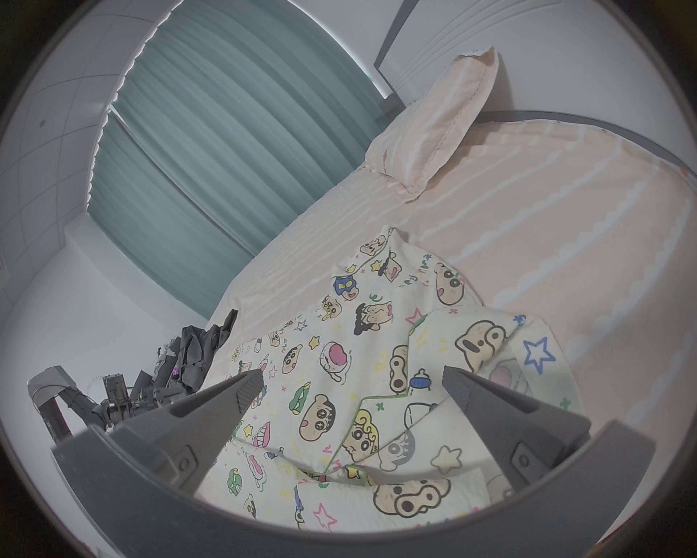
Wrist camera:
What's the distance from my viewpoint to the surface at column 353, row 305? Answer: 0.278 meters.
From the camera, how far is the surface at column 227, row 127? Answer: 1.048 meters.
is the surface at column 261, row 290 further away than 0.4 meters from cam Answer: Yes.
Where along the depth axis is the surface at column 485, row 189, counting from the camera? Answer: 0.243 meters.
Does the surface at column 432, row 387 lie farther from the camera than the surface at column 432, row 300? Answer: No.
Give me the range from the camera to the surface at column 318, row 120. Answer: 1.126 meters.
